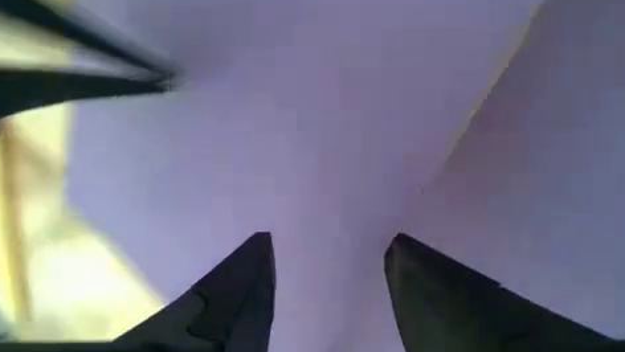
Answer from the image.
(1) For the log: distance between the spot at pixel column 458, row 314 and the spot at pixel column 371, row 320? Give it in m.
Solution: About 0.102 meters.
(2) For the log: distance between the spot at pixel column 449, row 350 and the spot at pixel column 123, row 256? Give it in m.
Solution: About 0.250 meters.
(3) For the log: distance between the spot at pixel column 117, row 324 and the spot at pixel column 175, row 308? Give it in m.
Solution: About 0.288 meters.
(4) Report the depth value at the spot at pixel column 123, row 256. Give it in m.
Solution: Its depth is about 0.276 meters.
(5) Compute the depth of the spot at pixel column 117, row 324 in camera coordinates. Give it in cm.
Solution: The spot at pixel column 117, row 324 sits about 31.0 centimeters away.
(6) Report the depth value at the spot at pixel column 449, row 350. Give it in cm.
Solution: Somewhere near 7.4 centimeters.
